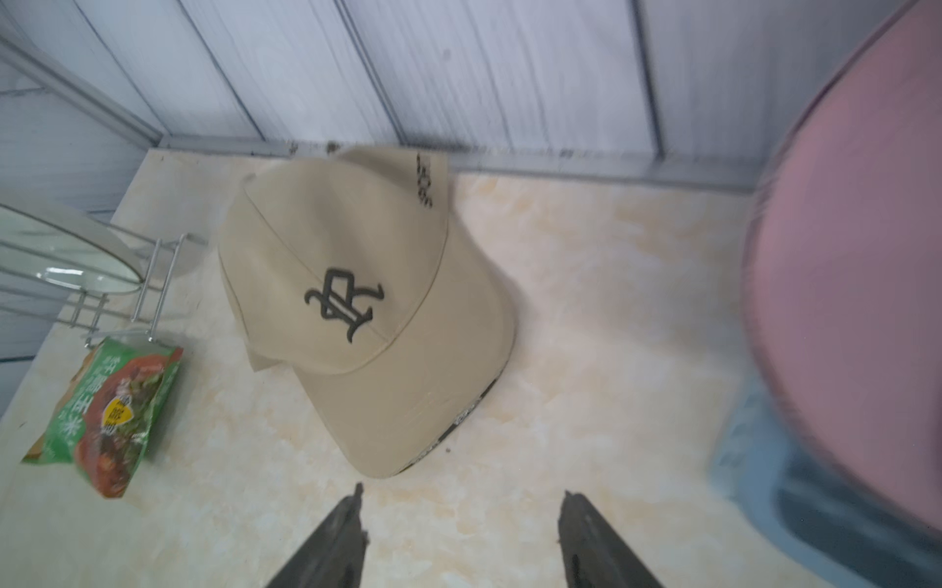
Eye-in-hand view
Prompt: Starting at the brim at 390,407 and applying the offset to the green snack packet at 109,407 twice, on which side of the green snack packet at 109,407 do you land, left or right?
Response: Left

Prompt: Using column numbers that increase to the right, is the column of the cap at 368,295 the smaller number compared with the green snack packet at 109,407?
Response: No

